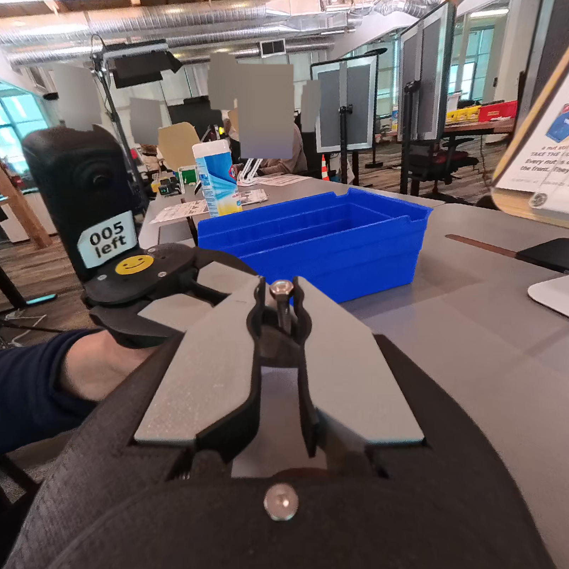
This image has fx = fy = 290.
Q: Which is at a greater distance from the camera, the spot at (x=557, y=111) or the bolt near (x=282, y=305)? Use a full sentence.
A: Comparing the spot at (x=557, y=111) with the bolt near (x=282, y=305), the object at greater depth is the spot at (x=557, y=111).
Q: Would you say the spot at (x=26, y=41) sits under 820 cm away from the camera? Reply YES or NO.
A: YES
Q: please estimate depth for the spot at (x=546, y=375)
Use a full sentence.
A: The estimated depth of the spot at (x=546, y=375) from the camera is 24 cm.
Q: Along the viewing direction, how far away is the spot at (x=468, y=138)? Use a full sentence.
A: The spot at (x=468, y=138) is at a depth of 257 cm.
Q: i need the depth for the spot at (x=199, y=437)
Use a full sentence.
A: The range from the camera to the spot at (x=199, y=437) is 6 cm.
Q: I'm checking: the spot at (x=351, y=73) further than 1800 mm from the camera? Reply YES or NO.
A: NO
